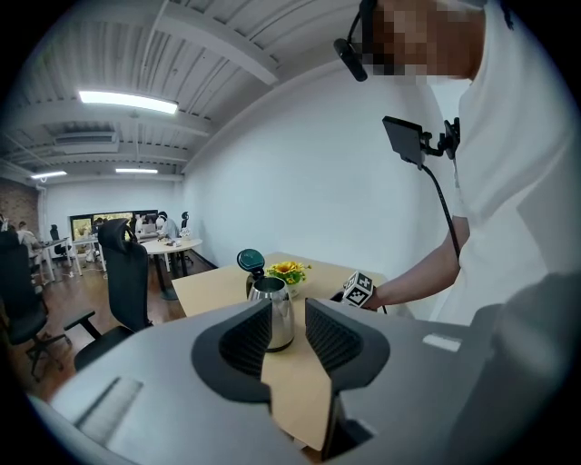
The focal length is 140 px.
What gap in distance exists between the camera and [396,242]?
0.820 m

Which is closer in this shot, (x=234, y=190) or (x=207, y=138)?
(x=234, y=190)

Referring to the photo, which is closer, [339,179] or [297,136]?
[339,179]

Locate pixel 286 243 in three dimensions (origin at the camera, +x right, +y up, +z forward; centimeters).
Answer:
(-4.2, -12.5, 140.9)

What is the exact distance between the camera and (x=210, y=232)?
2.585 m

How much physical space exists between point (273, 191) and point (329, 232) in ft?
2.460

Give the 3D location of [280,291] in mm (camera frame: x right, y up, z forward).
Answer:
(-25, -158, 347)

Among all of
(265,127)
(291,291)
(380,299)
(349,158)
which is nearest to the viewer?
(380,299)

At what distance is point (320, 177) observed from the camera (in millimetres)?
1107

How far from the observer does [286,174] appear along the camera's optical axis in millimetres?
1314

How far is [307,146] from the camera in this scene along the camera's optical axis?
114.0cm

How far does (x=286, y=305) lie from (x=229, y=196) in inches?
80.11

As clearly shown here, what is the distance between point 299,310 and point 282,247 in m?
0.930

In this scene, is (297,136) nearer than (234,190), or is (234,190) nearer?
(297,136)

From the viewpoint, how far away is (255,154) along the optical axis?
5.087 ft

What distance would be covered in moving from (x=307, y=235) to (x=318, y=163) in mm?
654

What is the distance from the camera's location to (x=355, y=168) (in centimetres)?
92.9

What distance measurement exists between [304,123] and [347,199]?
33.90 inches

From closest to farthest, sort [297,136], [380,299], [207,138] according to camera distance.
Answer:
[380,299] → [297,136] → [207,138]

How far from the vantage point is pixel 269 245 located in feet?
5.140

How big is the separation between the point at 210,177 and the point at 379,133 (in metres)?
2.798

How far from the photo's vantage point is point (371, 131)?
80.3cm

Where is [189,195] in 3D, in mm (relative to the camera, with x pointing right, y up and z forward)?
(-2922, 1044, 3378)
